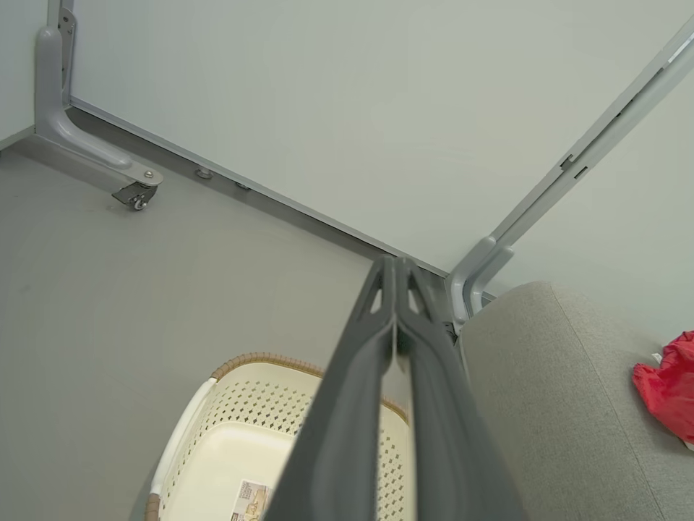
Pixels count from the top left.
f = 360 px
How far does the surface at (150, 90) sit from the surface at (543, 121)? It comes to 0.772m.
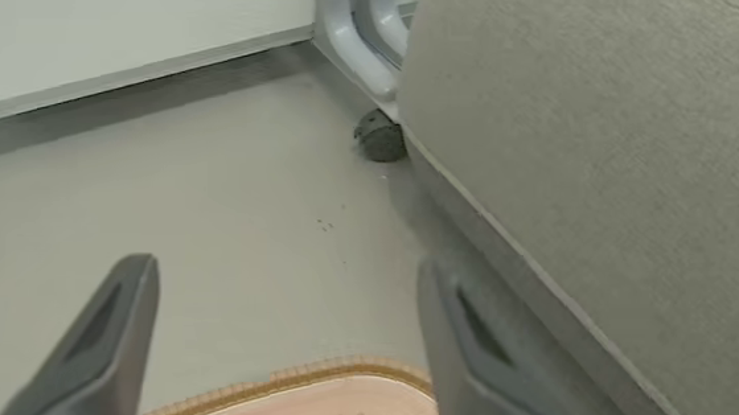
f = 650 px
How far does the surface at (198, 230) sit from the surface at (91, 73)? It comes to 0.211m.
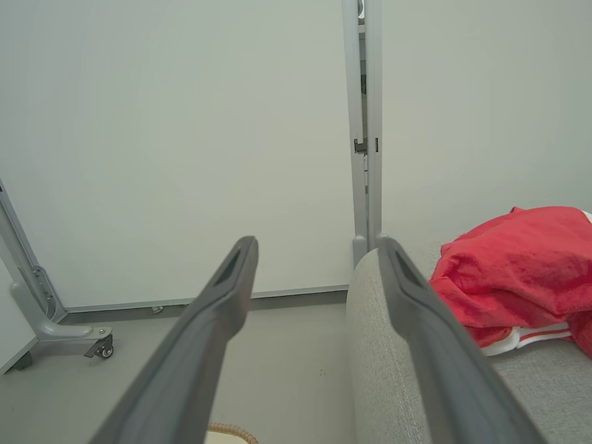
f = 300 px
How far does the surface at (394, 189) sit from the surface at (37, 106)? It comes to 0.915m.
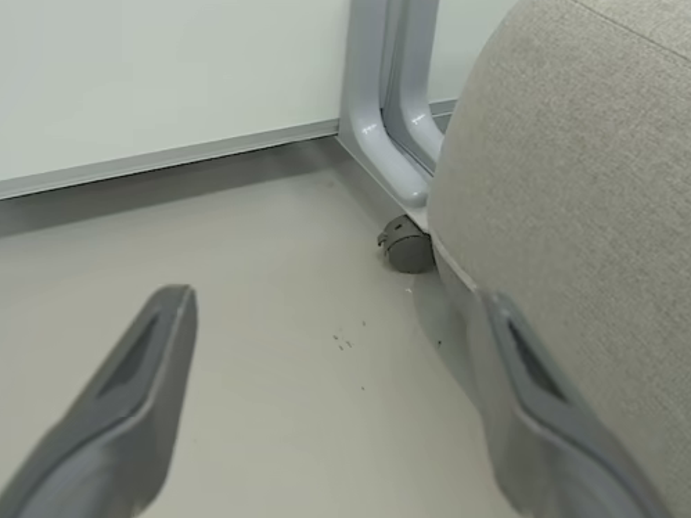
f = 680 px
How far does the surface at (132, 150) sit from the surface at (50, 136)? It comes to 0.079m.
